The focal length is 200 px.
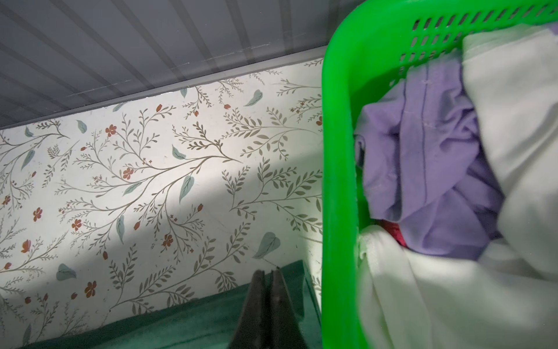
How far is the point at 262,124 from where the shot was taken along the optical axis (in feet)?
0.790

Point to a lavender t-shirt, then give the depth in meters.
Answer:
(429, 169), 0.127 meters

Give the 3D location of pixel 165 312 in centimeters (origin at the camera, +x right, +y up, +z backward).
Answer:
(-10.9, -14.1, -20.7)

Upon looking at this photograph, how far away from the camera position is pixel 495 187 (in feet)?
0.414

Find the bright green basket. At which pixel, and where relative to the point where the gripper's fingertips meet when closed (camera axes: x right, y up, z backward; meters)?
(338, 150), offset (0.042, 0.061, -0.022)

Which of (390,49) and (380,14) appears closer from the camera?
(380,14)

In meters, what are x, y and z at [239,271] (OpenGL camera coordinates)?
(-0.031, -0.098, -0.204)

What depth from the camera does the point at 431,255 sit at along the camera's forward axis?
13.6 cm

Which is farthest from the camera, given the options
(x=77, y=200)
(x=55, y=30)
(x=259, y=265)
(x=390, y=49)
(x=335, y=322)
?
(x=77, y=200)

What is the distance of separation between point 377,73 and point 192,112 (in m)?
0.219

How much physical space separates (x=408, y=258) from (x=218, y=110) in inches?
9.58

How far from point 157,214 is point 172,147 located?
0.081 meters

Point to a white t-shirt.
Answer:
(513, 121)

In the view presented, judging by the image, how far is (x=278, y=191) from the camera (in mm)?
217

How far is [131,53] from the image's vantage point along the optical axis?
0.261 meters

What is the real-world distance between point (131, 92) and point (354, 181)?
372mm

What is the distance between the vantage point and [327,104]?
12.6 cm

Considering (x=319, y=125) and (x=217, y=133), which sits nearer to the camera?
(x=319, y=125)

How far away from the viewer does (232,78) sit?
279mm

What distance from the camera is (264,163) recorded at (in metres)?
0.228
